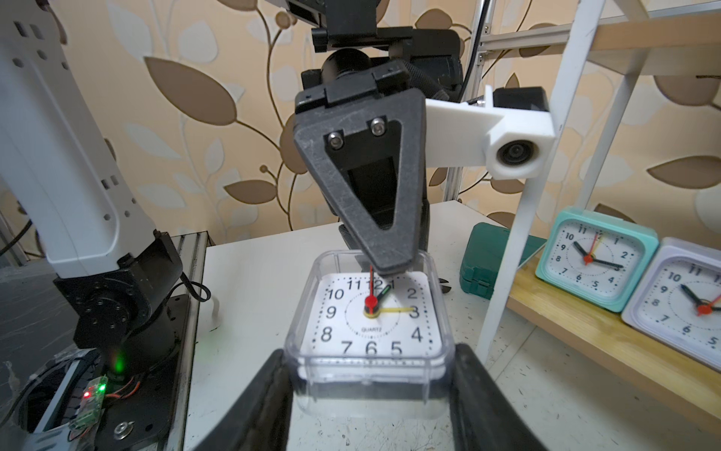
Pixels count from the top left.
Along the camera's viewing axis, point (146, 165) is 49.3cm out.
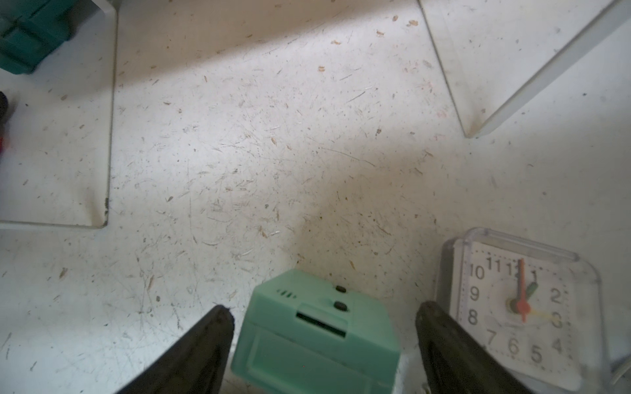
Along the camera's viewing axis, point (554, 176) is 14.1cm out.
